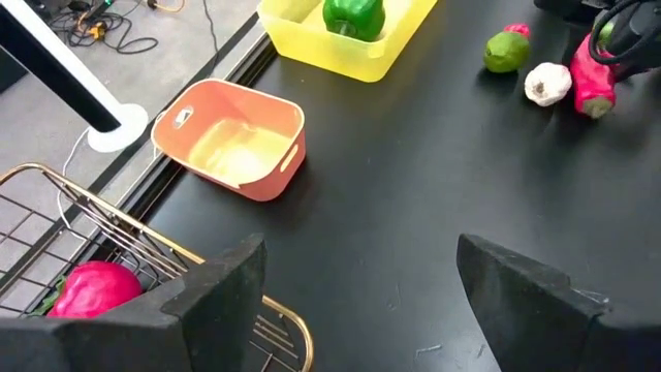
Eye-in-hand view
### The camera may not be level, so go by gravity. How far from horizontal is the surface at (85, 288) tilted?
19°.

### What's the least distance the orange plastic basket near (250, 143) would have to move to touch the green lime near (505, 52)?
229 mm.

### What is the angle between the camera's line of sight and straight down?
31°.

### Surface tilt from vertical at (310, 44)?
6°.

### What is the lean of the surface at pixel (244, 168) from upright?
89°.

